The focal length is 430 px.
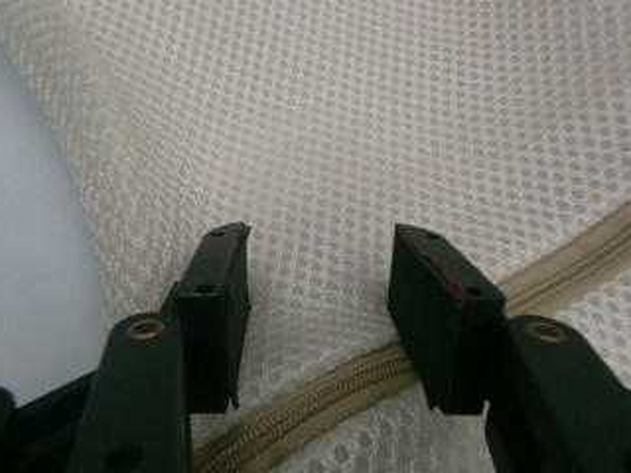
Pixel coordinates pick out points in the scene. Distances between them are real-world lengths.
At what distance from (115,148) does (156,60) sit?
48mm

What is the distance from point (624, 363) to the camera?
0.103 meters

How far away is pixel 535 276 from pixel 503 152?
0.158 feet

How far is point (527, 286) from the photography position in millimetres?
109

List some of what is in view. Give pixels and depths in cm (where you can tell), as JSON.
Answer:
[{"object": "mesh laundry bag", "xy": [413, 127]}, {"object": "zipper", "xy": [553, 270], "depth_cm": 11.2}]

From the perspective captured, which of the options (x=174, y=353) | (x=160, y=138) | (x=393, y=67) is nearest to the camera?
(x=174, y=353)

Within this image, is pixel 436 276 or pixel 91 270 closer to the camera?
pixel 436 276

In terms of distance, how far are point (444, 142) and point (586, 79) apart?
0.047 metres

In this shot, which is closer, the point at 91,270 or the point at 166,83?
the point at 91,270

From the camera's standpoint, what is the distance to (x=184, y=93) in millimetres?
139

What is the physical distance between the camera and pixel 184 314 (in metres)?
0.071

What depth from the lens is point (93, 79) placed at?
12.0 centimetres

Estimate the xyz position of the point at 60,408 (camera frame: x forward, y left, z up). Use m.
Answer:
(0.058, 0.037, -0.025)

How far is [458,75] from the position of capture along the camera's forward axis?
163mm

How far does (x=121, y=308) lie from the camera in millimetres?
90

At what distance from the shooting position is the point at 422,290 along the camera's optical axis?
0.085m

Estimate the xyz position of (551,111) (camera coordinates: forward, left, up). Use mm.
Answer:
(144, -76, 40)
